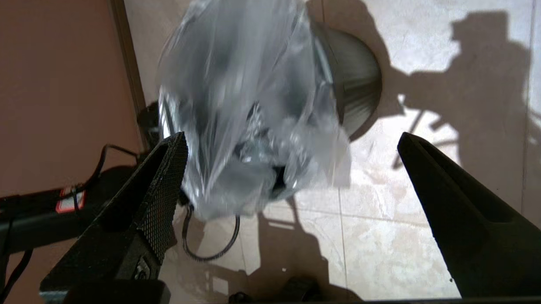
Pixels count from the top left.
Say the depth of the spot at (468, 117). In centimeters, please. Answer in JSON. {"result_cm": 44.4}
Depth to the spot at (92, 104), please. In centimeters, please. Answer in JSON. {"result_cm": 77.2}
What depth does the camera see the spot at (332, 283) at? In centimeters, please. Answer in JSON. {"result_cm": 66.9}
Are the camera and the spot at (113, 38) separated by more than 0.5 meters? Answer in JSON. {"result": true}
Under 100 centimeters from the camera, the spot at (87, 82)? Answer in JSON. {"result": true}
